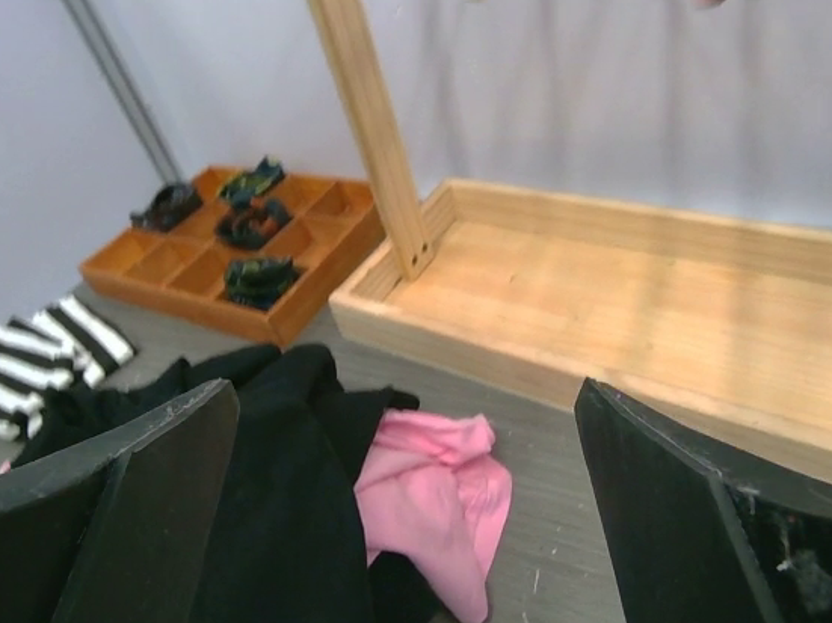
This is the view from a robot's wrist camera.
> sideways offset the black cloth near (292, 604) vs gripper
left: 4.7 cm
